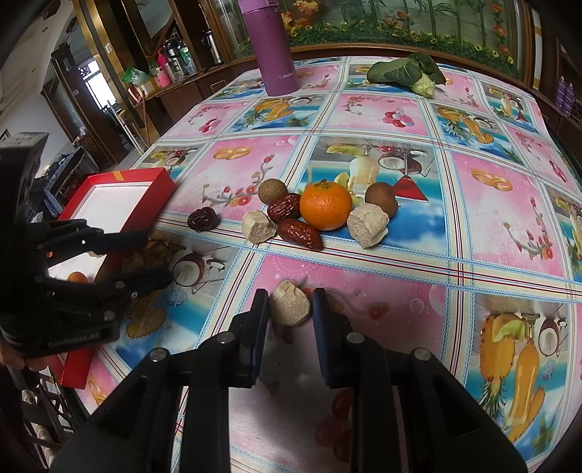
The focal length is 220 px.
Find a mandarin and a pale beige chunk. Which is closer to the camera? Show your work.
Mandarin: at (325, 206), depth ≈ 13.7 cm
Pale beige chunk: at (291, 303), depth ≈ 11.7 cm
Compare the depths: 11.7 < 13.7
Answer: pale beige chunk
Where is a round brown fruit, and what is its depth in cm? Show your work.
Position in the image: (272, 191)
Edge pixels: (259, 198), (283, 182)
Size in pixels = √((283 - 259)² + (198 - 182)²) = 29 px
Physical size ≈ 2.2 cm
Depth = focal length · physical size / size in pixels = 220 · 2.2 / 29 = 16.7 cm
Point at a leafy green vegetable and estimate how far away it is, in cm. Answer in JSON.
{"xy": [404, 72], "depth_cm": 25.2}
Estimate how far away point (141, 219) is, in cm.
19.2
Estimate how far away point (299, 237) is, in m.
0.145
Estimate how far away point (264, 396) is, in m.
0.101
